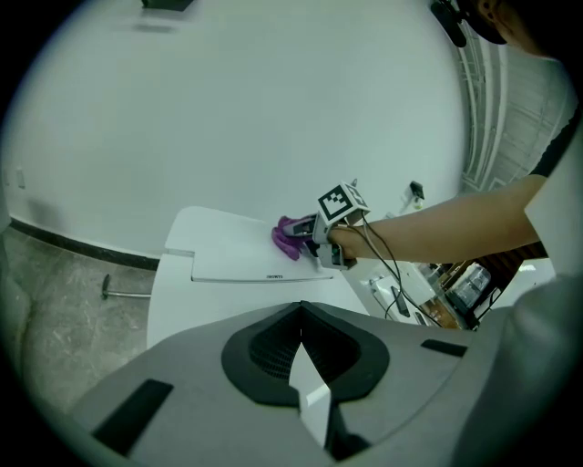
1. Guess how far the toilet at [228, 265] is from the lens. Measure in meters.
0.214 meters
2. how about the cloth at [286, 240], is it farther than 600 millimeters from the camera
no
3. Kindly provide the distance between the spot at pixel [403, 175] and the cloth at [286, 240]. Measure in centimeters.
105.5 centimeters
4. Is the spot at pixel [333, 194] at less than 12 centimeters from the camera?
no
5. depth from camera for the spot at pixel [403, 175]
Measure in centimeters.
83.0 centimeters
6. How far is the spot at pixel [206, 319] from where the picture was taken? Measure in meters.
0.135 meters
